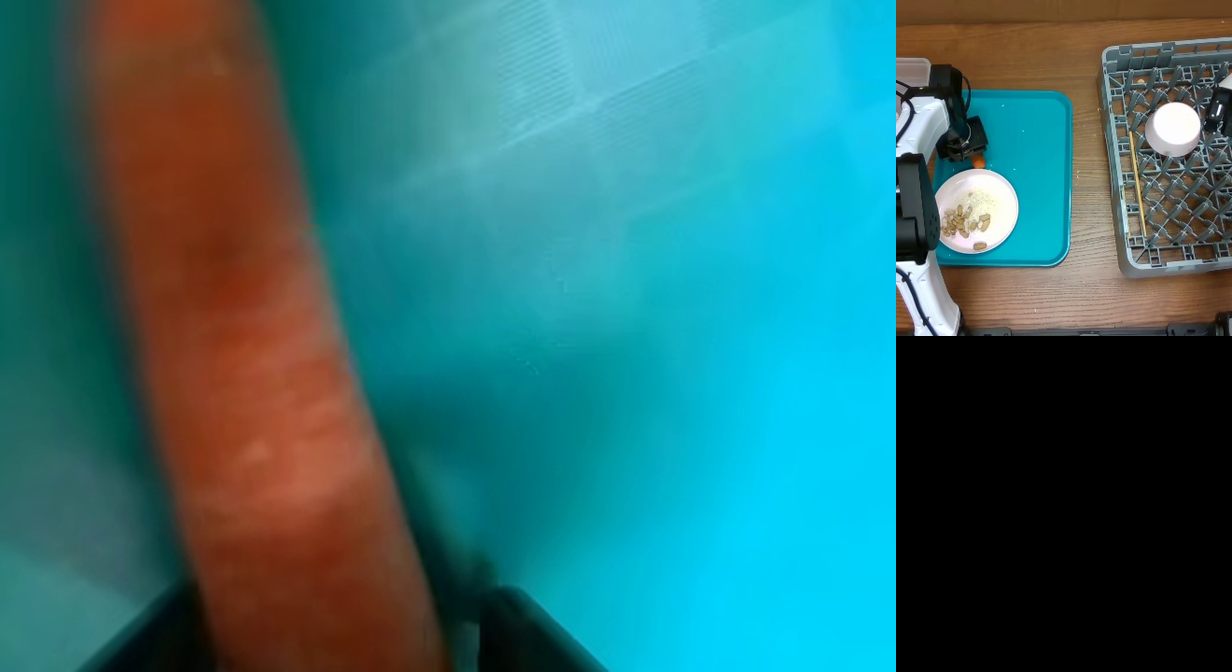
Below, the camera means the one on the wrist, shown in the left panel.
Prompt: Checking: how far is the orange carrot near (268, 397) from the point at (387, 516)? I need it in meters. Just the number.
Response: 0.019

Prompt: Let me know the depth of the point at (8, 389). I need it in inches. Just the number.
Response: 3.1

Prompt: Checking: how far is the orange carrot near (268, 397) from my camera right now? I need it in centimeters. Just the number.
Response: 7.4

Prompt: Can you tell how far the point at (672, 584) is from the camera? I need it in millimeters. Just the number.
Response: 106

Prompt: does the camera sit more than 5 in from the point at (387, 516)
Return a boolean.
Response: false

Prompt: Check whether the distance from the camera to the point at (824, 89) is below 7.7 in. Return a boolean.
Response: true

